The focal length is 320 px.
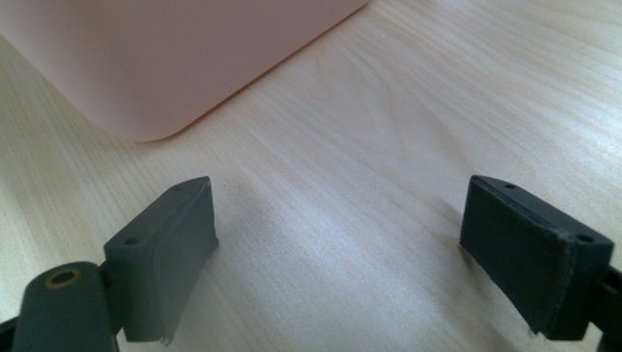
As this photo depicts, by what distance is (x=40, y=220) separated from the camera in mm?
107

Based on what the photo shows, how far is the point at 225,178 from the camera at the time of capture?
115mm

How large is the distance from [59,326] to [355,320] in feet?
0.23

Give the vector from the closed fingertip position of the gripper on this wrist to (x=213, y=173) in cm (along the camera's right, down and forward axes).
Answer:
(-4.4, -0.7, 0.4)

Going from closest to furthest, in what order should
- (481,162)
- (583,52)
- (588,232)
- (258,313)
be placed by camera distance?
1. (588,232)
2. (258,313)
3. (481,162)
4. (583,52)

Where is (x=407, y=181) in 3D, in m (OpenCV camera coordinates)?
(0.034, 0.002, 0.113)

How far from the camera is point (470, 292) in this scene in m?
0.10

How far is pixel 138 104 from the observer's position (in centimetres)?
10.4

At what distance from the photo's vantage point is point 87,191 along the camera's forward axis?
0.369 ft

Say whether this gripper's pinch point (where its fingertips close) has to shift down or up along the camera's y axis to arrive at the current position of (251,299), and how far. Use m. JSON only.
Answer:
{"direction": "down", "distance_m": 0.031}

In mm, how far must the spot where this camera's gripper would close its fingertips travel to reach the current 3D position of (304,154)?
19

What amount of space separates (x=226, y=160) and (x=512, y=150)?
0.351 feet

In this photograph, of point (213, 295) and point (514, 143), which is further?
point (514, 143)

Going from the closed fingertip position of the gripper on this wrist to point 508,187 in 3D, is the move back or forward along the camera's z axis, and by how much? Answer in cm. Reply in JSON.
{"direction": "back", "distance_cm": 3.3}

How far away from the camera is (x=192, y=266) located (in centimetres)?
7.9

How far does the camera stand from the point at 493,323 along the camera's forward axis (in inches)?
3.59

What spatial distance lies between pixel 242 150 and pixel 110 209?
0.162 ft

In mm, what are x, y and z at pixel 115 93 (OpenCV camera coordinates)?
(-60, -25, 97)

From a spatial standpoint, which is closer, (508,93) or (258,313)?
(258,313)

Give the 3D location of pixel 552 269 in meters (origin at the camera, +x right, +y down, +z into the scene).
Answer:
(0.047, 0.018, 0.062)

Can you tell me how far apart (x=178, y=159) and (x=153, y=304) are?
2.63 inches

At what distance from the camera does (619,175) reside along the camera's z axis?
4.46 inches

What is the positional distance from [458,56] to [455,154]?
0.05 meters

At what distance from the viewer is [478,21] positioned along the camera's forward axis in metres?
0.15

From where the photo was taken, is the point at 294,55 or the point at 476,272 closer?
the point at 476,272

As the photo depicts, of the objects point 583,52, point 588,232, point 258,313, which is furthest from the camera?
point 583,52

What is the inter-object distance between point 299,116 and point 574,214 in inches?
4.02
